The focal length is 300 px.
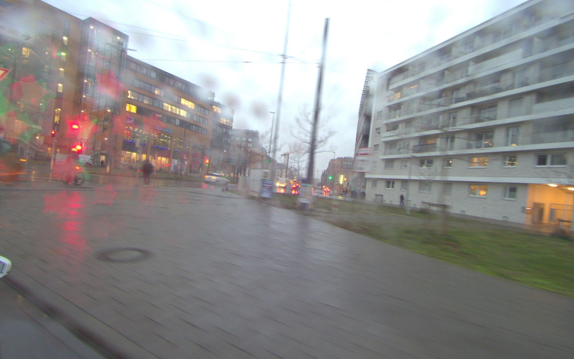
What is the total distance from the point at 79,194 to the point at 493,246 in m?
15.1

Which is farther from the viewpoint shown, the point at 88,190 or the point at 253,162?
the point at 253,162

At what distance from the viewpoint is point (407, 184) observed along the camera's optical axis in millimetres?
43430

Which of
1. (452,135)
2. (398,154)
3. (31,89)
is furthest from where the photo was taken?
(398,154)

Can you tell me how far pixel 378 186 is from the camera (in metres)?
49.3

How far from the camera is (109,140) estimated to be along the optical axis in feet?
95.4

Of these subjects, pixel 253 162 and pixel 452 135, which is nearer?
pixel 452 135

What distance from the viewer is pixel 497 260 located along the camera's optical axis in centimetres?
753

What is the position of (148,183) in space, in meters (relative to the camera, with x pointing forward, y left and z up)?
(20.58, 9.77, 0.28)

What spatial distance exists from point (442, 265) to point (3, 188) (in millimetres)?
14028

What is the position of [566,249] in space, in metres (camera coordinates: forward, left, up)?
(11.36, -10.72, -2.28)

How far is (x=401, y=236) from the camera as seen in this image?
9353 mm

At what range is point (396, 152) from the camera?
4430 cm

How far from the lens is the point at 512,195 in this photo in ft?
97.7

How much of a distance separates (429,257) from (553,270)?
3264 millimetres

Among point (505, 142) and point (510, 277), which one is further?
point (505, 142)

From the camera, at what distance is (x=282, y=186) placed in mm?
75057

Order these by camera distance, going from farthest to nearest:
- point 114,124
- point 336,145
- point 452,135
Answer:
1. point 114,124
2. point 336,145
3. point 452,135

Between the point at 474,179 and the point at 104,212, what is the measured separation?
3581 centimetres

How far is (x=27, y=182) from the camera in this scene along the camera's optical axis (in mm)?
10484

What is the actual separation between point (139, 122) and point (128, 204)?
247 feet

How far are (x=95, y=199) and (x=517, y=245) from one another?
1500 cm

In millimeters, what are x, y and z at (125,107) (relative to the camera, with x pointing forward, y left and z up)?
(71669, 39643, 18696)
